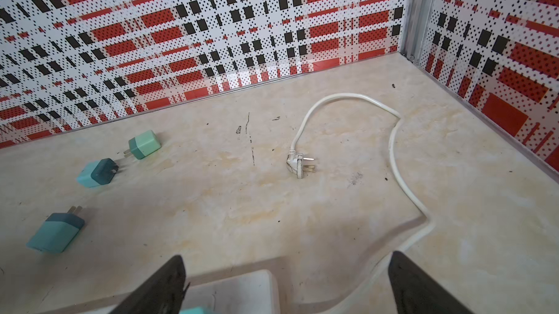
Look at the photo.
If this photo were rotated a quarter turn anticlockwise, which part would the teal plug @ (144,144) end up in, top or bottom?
Bottom.
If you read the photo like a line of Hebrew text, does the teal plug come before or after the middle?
After.
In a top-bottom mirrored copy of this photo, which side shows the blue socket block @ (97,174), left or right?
Left.
